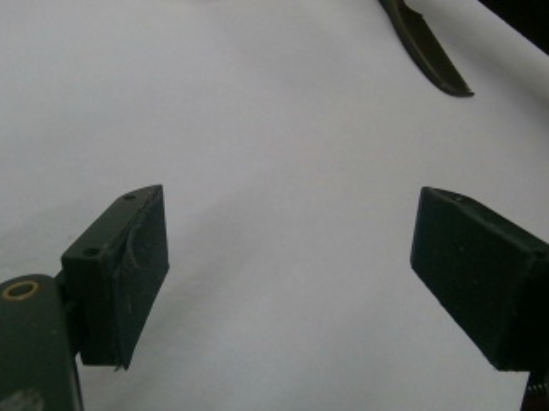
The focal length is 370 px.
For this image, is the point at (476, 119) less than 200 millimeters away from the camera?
no
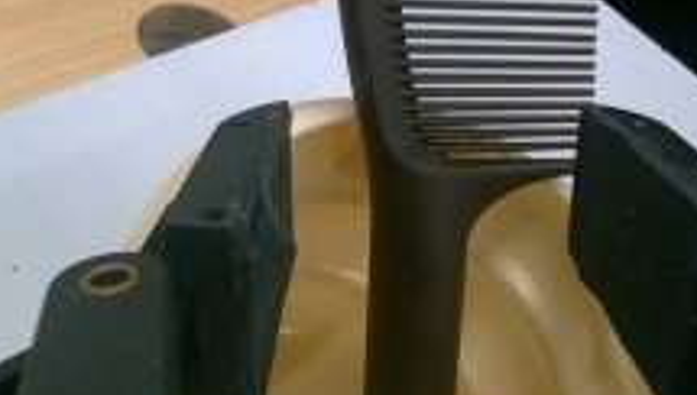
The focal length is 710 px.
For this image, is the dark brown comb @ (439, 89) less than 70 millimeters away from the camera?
no
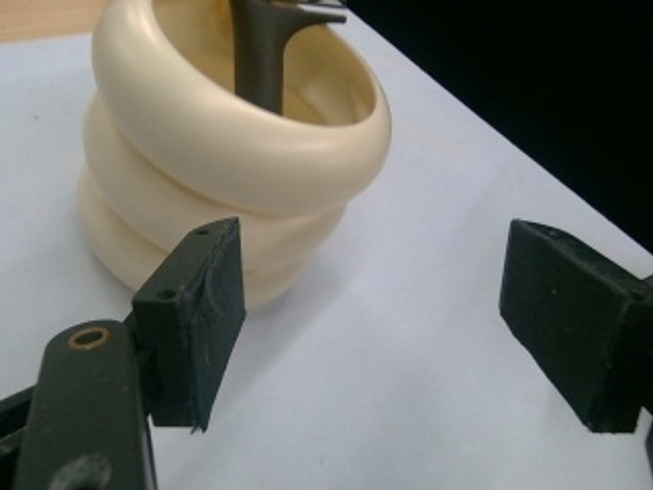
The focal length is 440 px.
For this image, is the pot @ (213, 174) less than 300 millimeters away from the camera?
yes
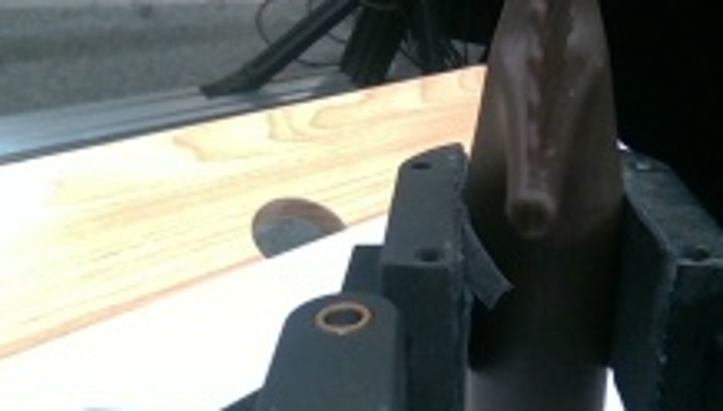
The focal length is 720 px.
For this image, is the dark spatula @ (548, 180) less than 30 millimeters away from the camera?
no
